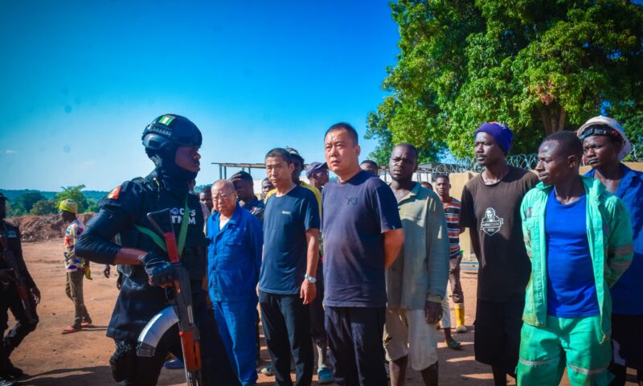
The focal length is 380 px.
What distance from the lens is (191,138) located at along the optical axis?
107 inches

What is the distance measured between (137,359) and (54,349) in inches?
169

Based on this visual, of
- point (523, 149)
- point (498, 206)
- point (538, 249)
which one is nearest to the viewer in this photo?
point (538, 249)

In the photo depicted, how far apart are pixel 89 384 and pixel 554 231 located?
16.4 ft

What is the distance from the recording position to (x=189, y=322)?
2.40 m

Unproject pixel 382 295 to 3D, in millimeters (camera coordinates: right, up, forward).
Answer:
(451, -752, 2770)

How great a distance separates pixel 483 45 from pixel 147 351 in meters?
17.1

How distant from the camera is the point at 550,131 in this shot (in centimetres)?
1559

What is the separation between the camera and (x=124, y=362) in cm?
239

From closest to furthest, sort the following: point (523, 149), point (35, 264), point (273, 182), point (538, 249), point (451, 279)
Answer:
point (538, 249), point (273, 182), point (451, 279), point (35, 264), point (523, 149)

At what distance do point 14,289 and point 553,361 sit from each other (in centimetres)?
582

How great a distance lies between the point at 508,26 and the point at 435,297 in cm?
1607

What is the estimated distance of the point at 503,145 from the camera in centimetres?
322

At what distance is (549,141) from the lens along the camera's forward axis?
264 cm

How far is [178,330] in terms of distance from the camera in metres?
2.58

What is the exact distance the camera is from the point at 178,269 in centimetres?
236

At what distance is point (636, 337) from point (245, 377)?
11.4ft

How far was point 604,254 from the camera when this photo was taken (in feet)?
7.75

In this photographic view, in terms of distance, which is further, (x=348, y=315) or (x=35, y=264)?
(x=35, y=264)

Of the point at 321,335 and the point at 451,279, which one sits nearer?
the point at 321,335

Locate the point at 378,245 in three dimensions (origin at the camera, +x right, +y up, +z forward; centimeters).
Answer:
(43, -39, 280)

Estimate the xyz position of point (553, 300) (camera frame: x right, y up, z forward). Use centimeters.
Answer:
(156, -72, 255)
